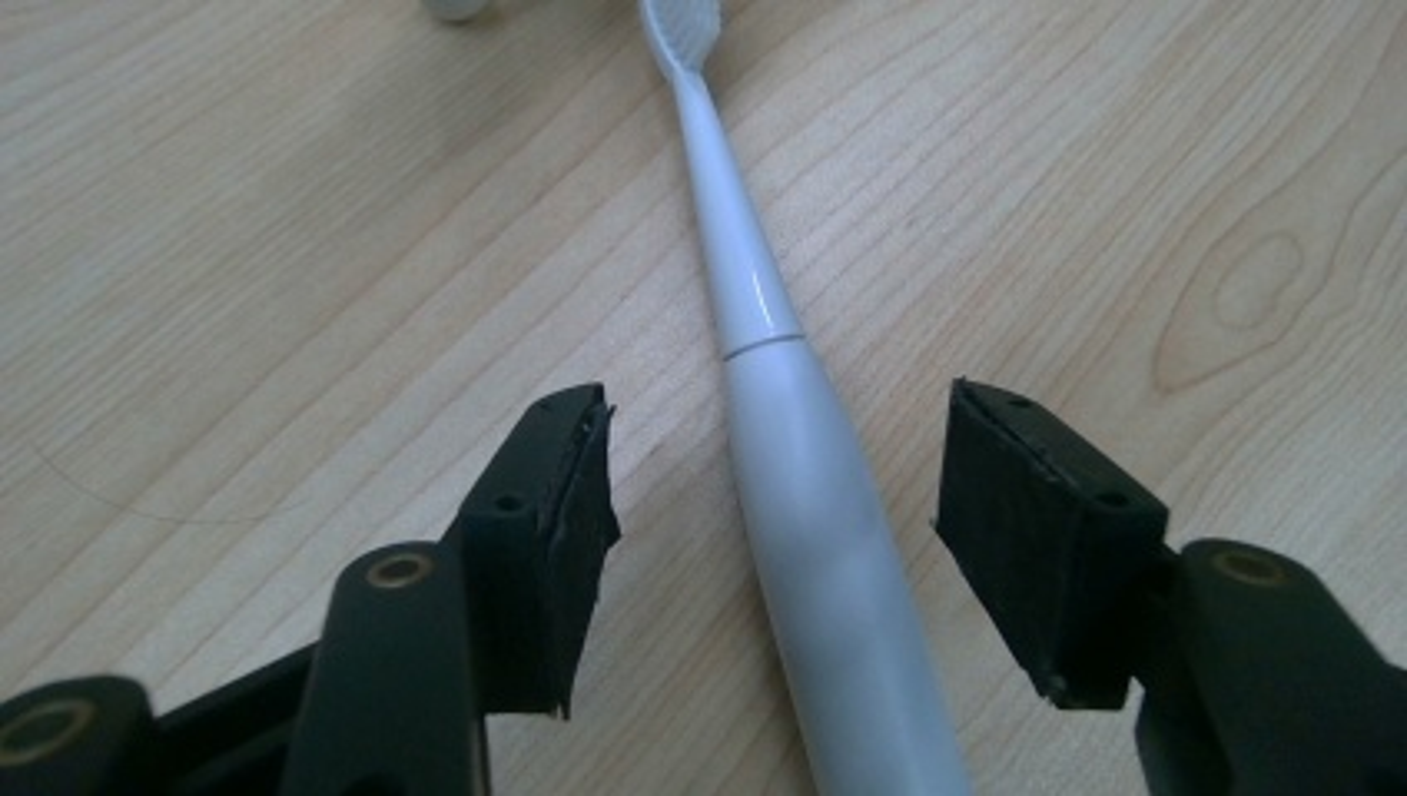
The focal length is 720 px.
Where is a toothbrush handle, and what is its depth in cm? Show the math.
Pixel: (877, 728)
Opposite edges: (766, 596), (897, 558)
Apparent span = √((897 - 766)² + (596 - 558)²) = 136 px
True span ≈ 2.3 cm
Depth = focal length × true span / apparent span = 720 × 2.3 / 136 = 12.2 cm
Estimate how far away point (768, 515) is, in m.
0.122
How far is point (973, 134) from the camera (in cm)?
15.2
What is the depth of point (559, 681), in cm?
7.4
